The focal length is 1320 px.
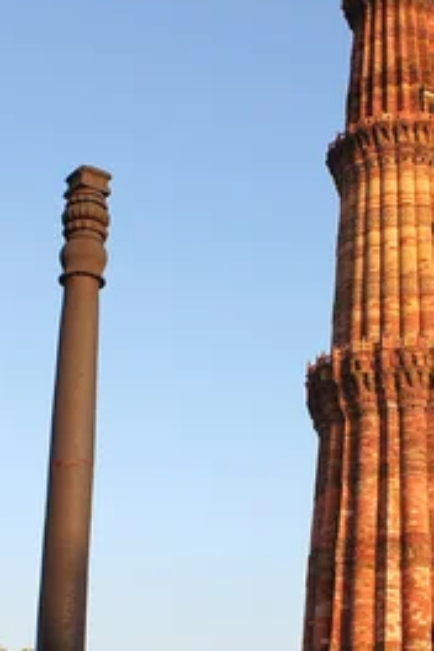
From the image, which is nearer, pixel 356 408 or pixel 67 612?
pixel 67 612

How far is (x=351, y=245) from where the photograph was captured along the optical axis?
134 ft

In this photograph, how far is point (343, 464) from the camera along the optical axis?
38.6 metres

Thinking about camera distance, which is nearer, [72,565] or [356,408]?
[72,565]

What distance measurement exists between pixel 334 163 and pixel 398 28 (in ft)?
15.7

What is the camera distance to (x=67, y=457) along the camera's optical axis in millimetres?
9875

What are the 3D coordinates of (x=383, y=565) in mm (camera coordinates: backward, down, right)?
(-36416, 6705, 4644)

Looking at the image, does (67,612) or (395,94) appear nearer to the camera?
(67,612)

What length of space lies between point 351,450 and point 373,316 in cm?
409

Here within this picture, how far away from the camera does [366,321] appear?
130 ft

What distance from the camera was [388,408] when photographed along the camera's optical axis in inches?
1506

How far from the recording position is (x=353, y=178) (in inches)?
1638

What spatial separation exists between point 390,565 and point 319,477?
4438mm

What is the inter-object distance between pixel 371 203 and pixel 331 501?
30.6 ft

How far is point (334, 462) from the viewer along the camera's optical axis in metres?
39.1

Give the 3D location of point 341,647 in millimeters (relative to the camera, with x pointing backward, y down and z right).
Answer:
(-36473, 9010, 3489)

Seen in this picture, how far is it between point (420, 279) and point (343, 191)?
444 cm

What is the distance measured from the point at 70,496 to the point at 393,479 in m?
28.5

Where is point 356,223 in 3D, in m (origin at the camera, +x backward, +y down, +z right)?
(-40.97, -3.16, 4.32)

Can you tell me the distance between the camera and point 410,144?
40912 mm
